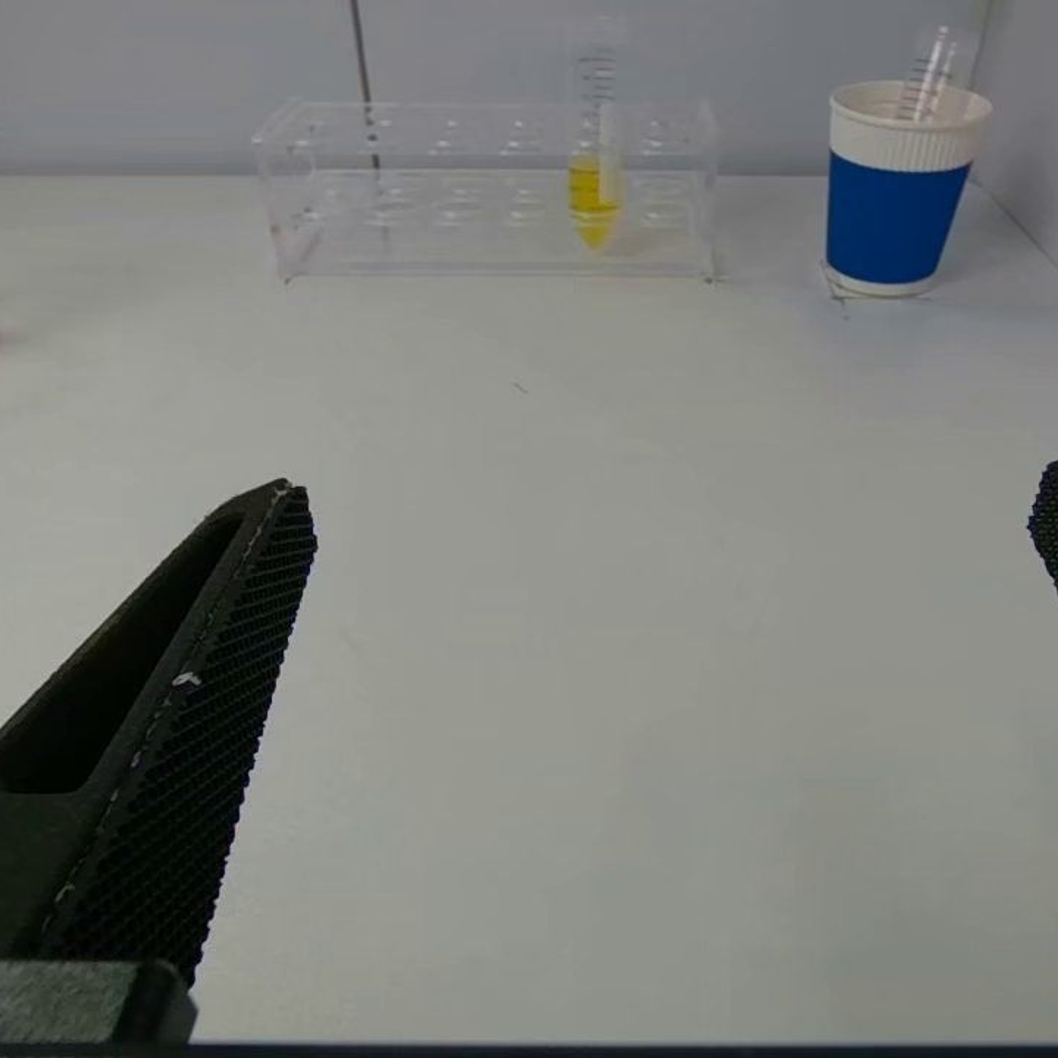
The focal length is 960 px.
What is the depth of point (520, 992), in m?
0.217
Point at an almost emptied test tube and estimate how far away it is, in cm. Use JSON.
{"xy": [588, 196], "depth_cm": 50.1}
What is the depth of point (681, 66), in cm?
62.9
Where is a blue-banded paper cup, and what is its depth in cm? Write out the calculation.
Location: (902, 159)
Edges: (905, 294), (910, 118)
Size in the image = √((910 − 905)² + (294 − 118)²) = 176 px
Real size ≈ 8.9 cm
Distance from the camera = focal length × real size ÷ size in the image = 960 × 8.9 ÷ 176 = 48.5 cm
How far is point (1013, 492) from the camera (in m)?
0.368
